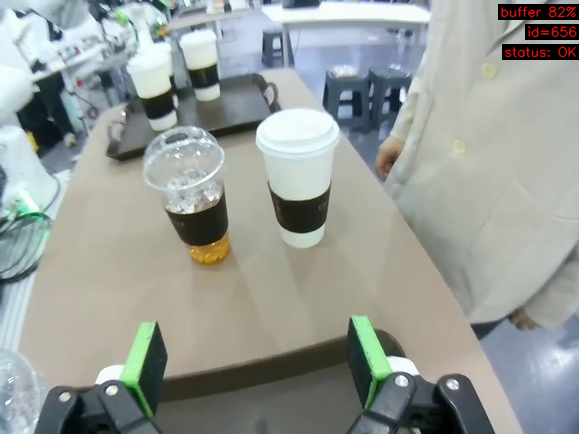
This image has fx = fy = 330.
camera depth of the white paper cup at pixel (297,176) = 34.0 cm.
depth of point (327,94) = 215.9 cm.
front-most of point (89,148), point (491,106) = Point (491,106).
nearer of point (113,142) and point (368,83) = Point (113,142).
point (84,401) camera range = 7.4 cm.
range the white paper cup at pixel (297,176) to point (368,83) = 210.3 cm.
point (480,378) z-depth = 28.8 cm.
